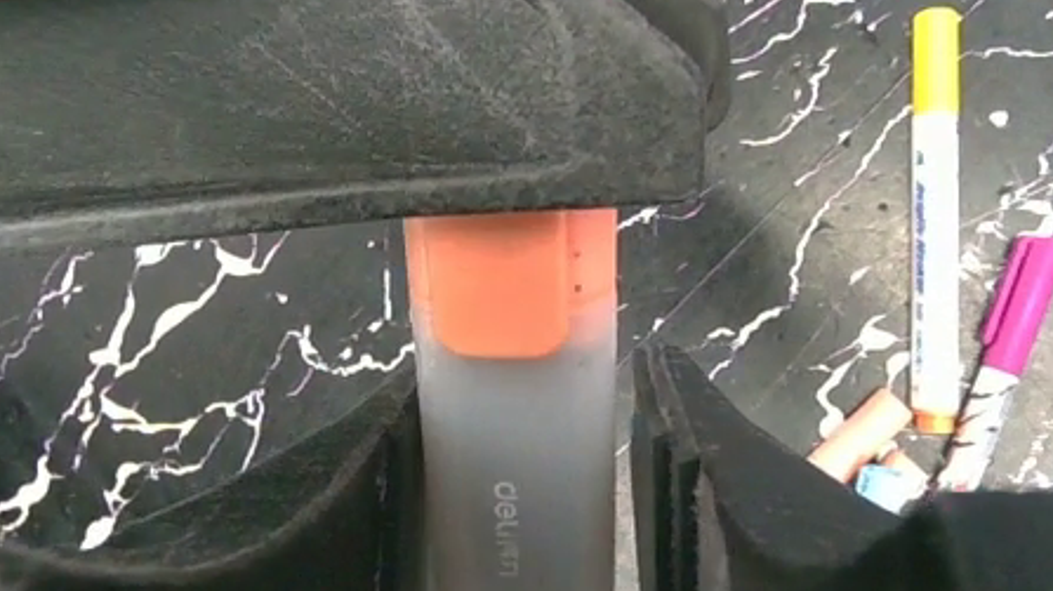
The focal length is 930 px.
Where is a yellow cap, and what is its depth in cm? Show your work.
Pixel: (936, 24)
Endpoints: (936, 8), (936, 111)
Size in the image = 111 - 8 = 103 px
Real size ≈ 3.1 cm
Depth = focal length * real size / size in the image = 930 * 3.1 / 103 = 28.0 cm
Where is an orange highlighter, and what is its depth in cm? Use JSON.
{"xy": [512, 293], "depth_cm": 10.0}
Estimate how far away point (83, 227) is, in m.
0.084
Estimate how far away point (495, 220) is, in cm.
9.7
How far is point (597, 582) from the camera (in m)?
0.120
